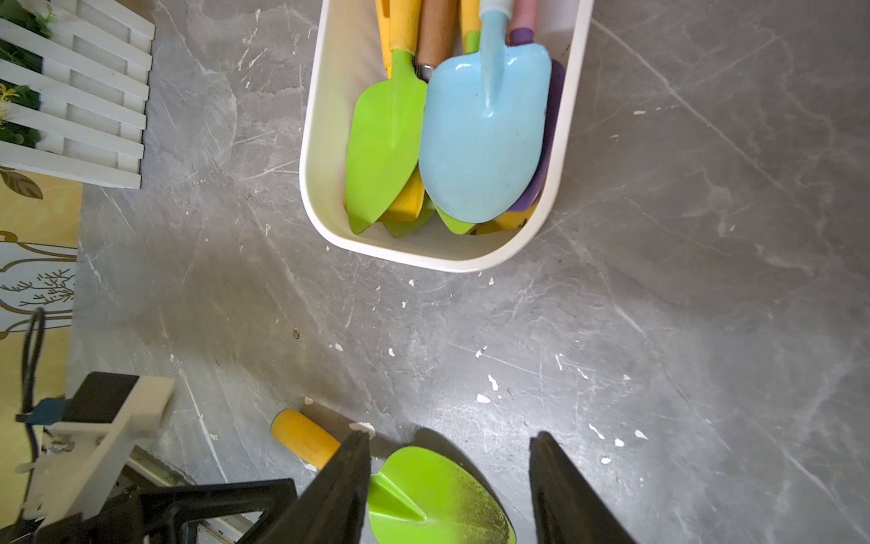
Query: Taking the storage box seen at 423,257 as the starting point, is the shovel seen at 432,499 up or down in the frame?
Result: down
Query: Horizontally, is the gripper to the left or right of the storage box seen at 423,257 in the frame?
Result: right
